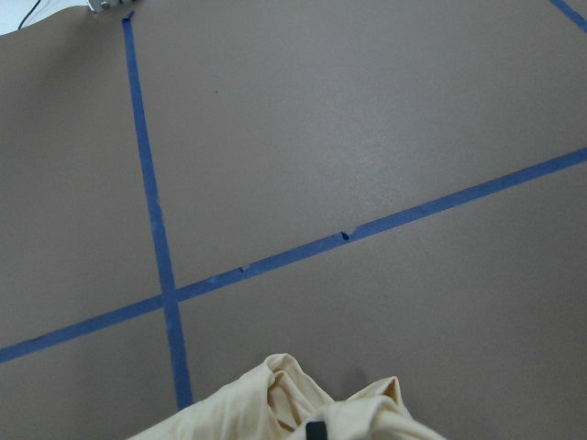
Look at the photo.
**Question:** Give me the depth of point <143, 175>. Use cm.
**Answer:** 35.0 cm

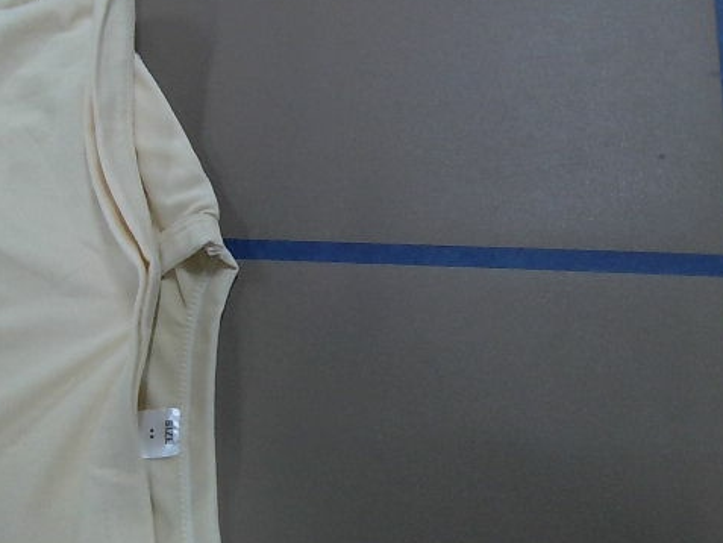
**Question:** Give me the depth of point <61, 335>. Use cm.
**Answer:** 32.1 cm

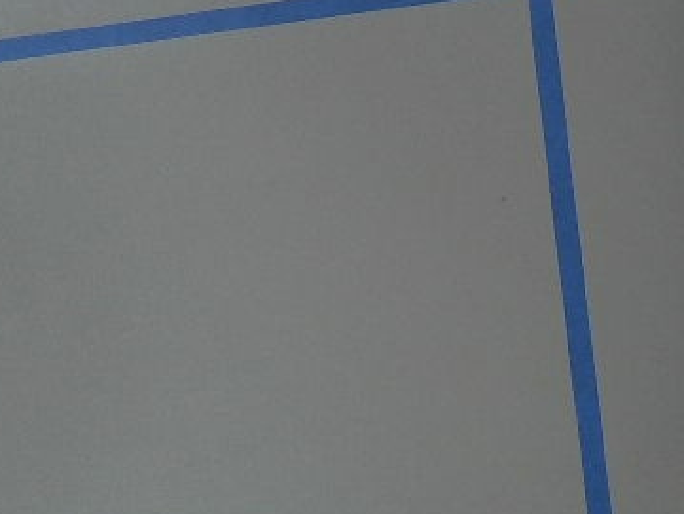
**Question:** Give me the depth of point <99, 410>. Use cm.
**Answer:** 39.2 cm

